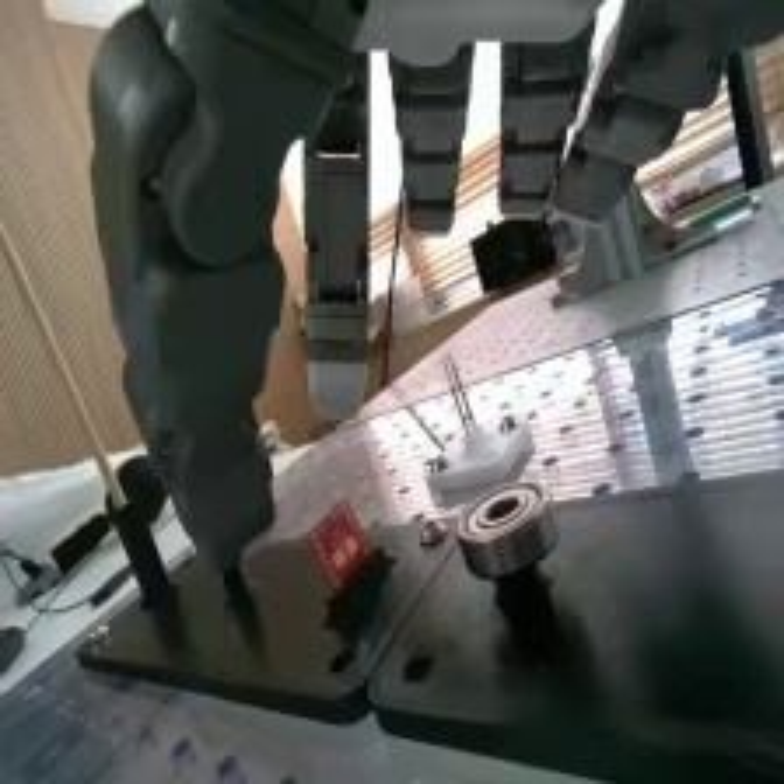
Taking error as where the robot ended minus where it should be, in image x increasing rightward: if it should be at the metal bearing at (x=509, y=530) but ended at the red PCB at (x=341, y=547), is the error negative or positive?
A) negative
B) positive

A

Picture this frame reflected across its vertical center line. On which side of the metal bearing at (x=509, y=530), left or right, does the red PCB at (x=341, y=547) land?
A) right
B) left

A

